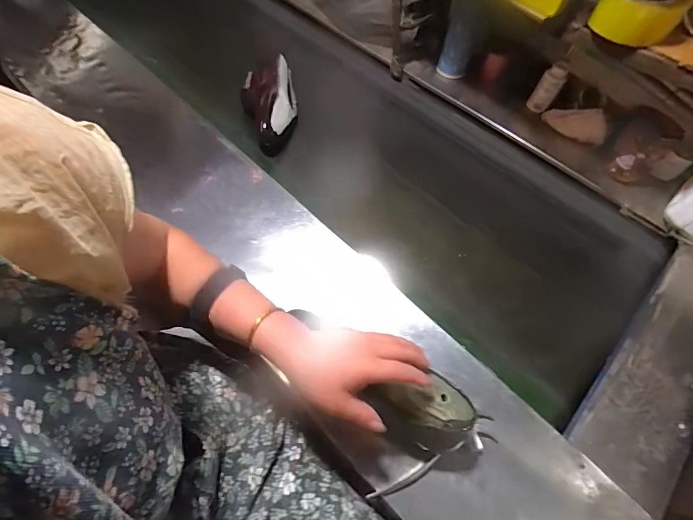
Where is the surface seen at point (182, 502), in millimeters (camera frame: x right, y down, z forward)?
(-156, 229, 355)

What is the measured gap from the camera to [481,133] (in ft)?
2.76

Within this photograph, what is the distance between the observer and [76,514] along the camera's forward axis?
18.7 centimetres

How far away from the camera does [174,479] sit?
28.8 cm

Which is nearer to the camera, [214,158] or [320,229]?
[320,229]

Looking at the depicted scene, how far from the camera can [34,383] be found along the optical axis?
0.19 meters

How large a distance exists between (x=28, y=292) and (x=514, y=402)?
542 mm

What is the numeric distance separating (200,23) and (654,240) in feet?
4.57

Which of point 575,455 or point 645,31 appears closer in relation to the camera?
point 575,455

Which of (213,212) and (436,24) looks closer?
(213,212)

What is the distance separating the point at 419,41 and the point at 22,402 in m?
1.09

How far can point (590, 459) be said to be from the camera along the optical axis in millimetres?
489

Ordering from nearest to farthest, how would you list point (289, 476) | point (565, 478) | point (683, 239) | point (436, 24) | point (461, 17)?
point (289, 476)
point (565, 478)
point (683, 239)
point (461, 17)
point (436, 24)

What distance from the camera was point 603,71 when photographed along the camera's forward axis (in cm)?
87.8

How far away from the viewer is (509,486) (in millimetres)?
474

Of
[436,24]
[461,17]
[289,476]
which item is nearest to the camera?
[289,476]

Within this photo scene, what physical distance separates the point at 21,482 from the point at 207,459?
242mm

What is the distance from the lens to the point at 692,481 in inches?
20.71

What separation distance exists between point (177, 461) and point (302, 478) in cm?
18.1

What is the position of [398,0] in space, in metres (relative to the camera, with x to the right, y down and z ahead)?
(0.111, -0.557, 0.803)

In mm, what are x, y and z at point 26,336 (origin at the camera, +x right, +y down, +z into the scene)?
(-157, 37, 184)

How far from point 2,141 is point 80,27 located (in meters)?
1.00

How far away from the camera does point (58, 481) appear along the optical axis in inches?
7.02
